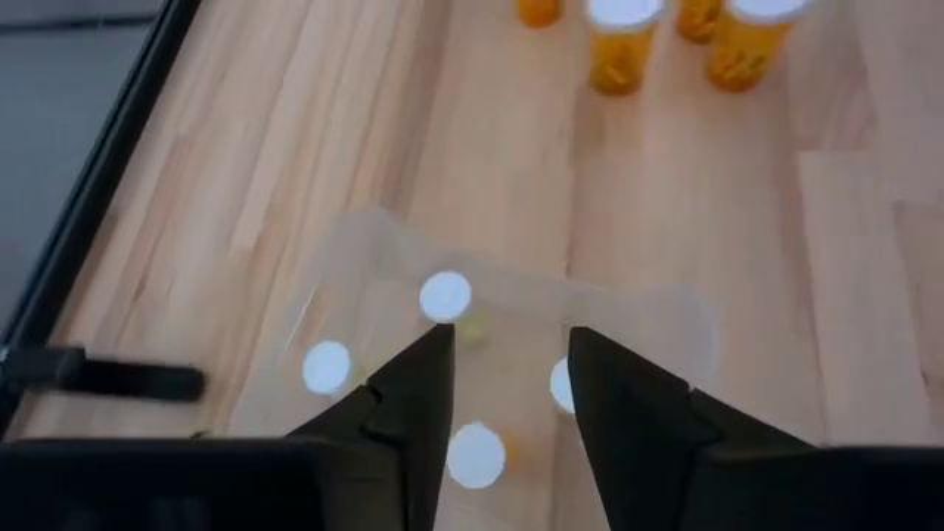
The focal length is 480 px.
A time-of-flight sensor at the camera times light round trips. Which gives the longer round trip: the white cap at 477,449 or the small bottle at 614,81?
The small bottle
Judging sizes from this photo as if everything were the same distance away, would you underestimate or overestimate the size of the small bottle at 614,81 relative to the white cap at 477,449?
Underestimate
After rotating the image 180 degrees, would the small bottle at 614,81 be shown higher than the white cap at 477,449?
No
